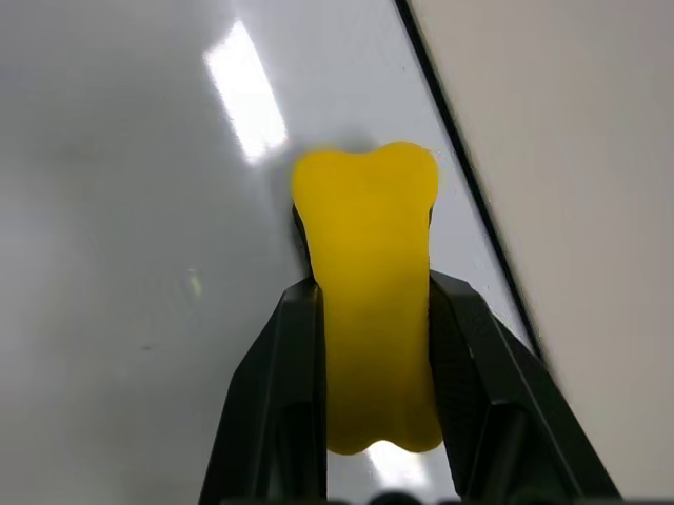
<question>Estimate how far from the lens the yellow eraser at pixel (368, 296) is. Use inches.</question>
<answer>About 3.4 in.</answer>
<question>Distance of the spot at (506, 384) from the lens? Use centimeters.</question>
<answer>About 6.3 cm from the camera.</answer>
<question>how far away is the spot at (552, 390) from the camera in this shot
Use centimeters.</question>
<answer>About 6.4 cm from the camera.</answer>
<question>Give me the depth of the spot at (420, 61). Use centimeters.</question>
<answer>Close to 12.4 cm.</answer>
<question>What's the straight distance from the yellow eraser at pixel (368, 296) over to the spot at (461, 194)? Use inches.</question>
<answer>My estimate is 2.2 in.</answer>
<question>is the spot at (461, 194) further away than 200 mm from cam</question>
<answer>No.</answer>
